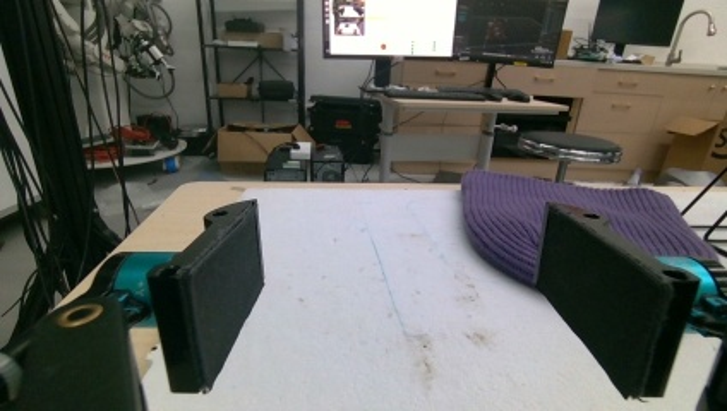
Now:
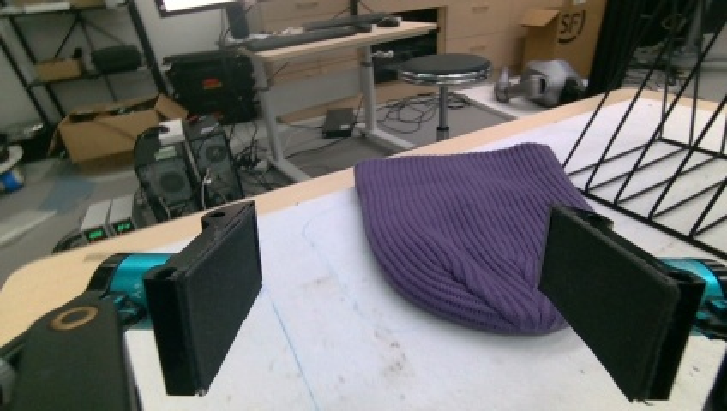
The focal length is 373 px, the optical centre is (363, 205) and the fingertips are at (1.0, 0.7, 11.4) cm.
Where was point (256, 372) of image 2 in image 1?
[348, 269]
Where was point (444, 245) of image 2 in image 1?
[536, 226]
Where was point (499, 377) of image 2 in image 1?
[562, 330]
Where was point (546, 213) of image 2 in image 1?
[649, 236]
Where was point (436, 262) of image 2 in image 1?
[525, 235]
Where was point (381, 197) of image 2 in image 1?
[483, 194]
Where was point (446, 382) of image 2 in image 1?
[512, 318]
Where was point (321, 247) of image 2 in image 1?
[420, 217]
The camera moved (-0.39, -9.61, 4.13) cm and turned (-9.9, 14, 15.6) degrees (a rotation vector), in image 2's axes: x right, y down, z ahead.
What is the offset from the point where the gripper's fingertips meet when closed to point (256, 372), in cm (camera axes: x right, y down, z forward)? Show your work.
Same point in image 1: (348, 269)
Lens distortion: small
With the camera's turn undone = (348, 269) rotated by (9.9, -14, -15.6) degrees = (265, 220)
Disparity in y = 220 - 372 = -152 px
Pixels from centre = 220 - 205 = 15 px
Depth = (focal length * move down - pixels from centre * move ahead) / disparity = (373 * (-9.61) - 15 * 4.13) / (-152) = (-3584.53 - 61.95) / (-152) = -3646.48 / (-152) = 24.0 cm
Right of the camera = (x - centre x) * depth / focal length = (256 - 363) * 24.0 / 373 = -6.9 cm
Down from the camera = (y - centre y) * depth / focal length = (372 - 205) * 24.0 / 373 = 10.7 cm
From the fingertips = (right, down, depth) - fingertips = (-6.9, 10.7, 24.0) - (1.0, 0.7, 11.4) = (-7.9, 10.0, 12.6) cm
Is that point where the fingertips would close? no
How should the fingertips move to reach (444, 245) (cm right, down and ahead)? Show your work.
Same point in image 1: (536, 226)
Lens distortion: small
With the camera's turn undone = (536, 226) rotated by (9.9, -14, -15.6) degrees = (428, 130)
Disparity in y = 130 - 245 = -115 px
Pixels from centre = 130 - 205 = -75 px
Depth = (focal length * move down - pixels from centre * move ahead) / disparity = (373 * (-9.61) - (-75) * 4.13) / (-115) = (-3584.53 - (-309.75)) / (-115) = -3274.78 / (-115) = 28.5 cm
Right of the camera = (x - centre x) * depth / focal length = (444 - 363) * 28.5 / 373 = 6.2 cm
Down from the camera = (y - centre y) * depth / focal length = (245 - 205) * 28.5 / 373 = 3.1 cm
From the fingertips = (right, down, depth) - fingertips = (6.2, 3.1, 28.5) - (1.0, 0.7, 11.4) = (5.2, 2.4, 17.1) cm
Is that point where the fingertips would close? no
